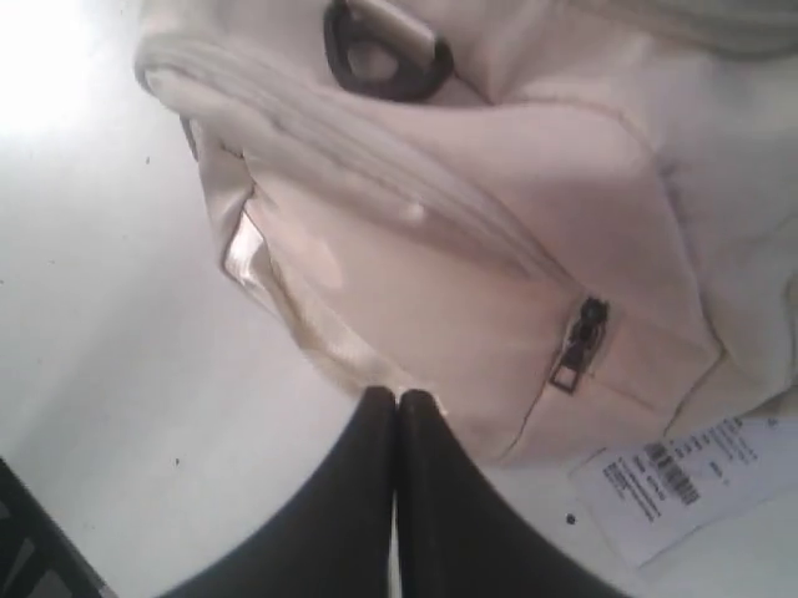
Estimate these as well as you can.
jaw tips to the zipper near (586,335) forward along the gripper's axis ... 5 in
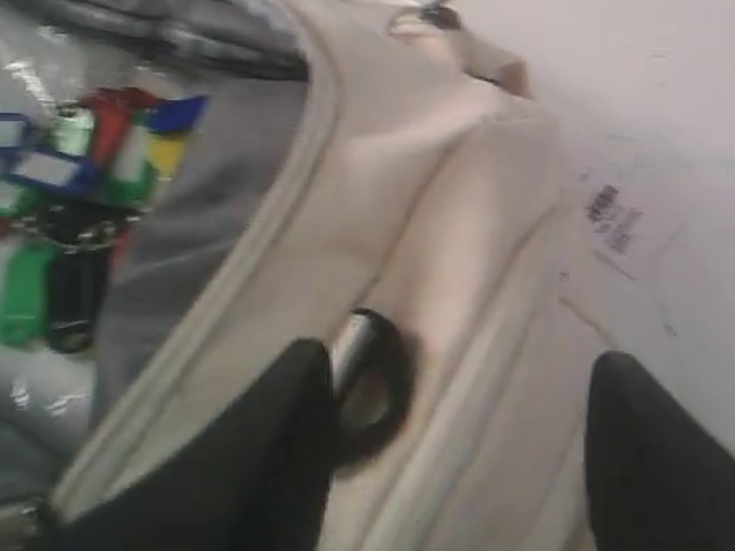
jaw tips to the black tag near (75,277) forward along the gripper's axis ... 9 in
